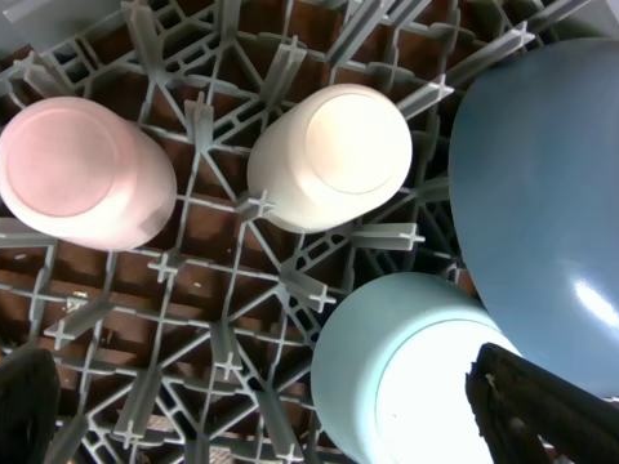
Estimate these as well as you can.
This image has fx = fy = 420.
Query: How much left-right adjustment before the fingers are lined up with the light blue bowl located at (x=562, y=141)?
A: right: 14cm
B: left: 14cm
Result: A
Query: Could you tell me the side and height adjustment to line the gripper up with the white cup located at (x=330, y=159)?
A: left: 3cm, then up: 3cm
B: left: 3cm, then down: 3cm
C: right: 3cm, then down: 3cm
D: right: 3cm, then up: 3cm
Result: D
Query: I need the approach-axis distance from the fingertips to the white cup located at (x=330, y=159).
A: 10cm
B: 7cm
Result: A
